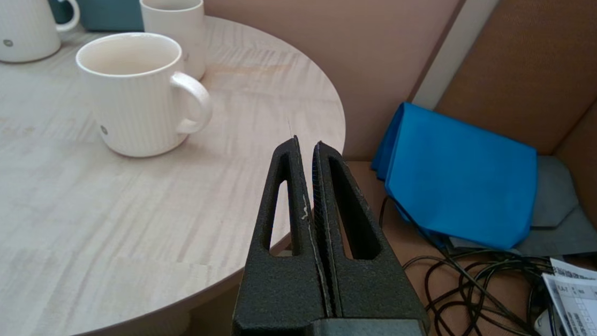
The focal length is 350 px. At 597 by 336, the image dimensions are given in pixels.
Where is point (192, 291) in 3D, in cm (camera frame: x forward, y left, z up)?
(24.3, 7.6, -8.8)

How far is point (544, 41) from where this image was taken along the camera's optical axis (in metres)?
0.59

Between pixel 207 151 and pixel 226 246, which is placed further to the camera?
pixel 207 151

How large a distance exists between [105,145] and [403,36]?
56.9 centimetres

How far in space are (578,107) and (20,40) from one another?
0.93m

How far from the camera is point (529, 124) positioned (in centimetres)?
71.1

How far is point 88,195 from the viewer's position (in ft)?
0.98

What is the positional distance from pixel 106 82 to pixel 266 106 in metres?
0.19

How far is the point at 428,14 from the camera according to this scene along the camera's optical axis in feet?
2.11

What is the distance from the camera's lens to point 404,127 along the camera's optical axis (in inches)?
25.24

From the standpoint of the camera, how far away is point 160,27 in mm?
380

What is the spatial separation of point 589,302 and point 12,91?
81.8 cm

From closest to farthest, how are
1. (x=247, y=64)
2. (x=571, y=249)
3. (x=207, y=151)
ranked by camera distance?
(x=207, y=151)
(x=247, y=64)
(x=571, y=249)

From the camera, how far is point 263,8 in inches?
25.34

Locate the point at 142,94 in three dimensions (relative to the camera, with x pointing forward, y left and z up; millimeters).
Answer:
(285, 132, 63)

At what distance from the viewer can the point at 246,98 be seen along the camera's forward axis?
434 millimetres

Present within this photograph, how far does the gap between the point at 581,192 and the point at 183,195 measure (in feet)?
2.42

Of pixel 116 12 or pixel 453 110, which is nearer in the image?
pixel 116 12

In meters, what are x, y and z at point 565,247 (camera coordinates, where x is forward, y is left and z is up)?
(0.638, -0.480, -0.143)

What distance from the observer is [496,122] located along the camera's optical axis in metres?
0.72

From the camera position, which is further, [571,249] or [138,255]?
[571,249]

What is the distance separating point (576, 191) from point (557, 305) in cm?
30.5

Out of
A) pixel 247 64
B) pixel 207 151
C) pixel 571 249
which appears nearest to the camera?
pixel 207 151
